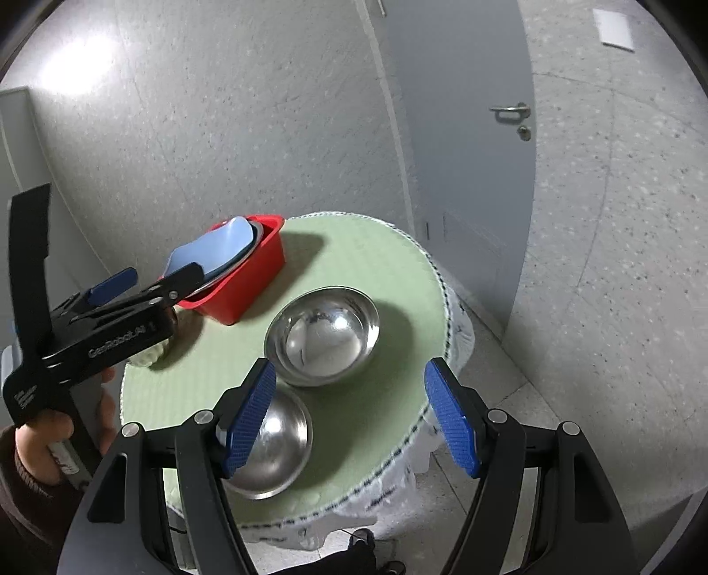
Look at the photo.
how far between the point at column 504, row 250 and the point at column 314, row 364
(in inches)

Around 38.9 inches.

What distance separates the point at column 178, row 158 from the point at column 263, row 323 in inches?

Around 46.6 inches.

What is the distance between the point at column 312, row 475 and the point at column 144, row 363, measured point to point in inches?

Around 15.1 inches.

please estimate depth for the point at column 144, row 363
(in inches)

Around 15.5 inches.

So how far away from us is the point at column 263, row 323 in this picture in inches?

Around 16.3 inches.

